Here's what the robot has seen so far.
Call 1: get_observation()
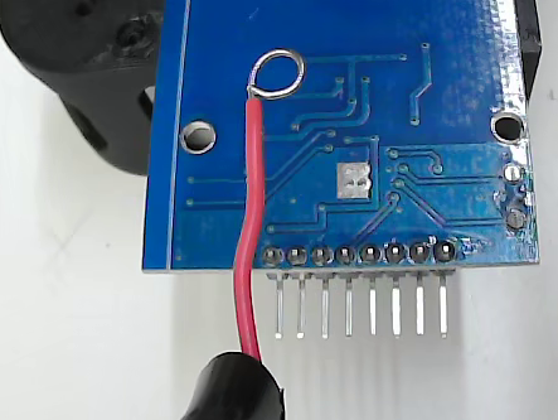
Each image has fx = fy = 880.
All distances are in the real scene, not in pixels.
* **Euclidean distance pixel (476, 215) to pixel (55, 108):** 176mm
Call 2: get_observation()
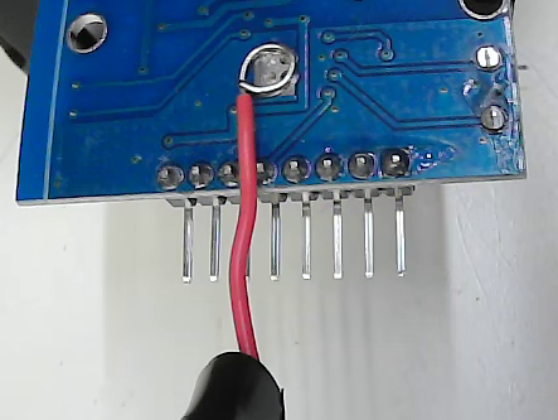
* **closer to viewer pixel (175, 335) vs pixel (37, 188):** pixel (37, 188)
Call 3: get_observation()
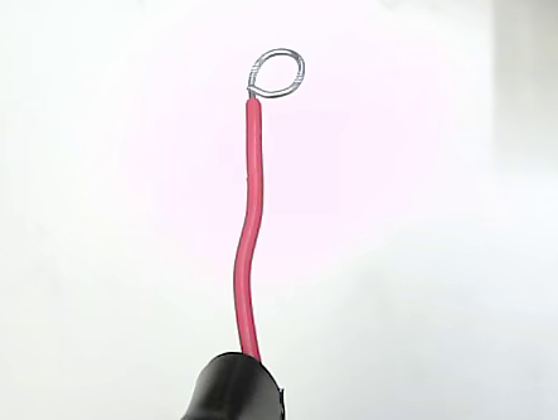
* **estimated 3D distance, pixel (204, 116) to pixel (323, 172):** 53mm
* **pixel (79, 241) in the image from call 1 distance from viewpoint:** 284mm
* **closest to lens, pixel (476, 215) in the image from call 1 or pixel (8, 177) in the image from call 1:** pixel (476, 215) in the image from call 1
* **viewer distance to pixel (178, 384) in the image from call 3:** 277mm
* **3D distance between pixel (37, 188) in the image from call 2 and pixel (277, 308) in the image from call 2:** 84mm
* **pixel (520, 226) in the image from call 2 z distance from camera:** 206mm
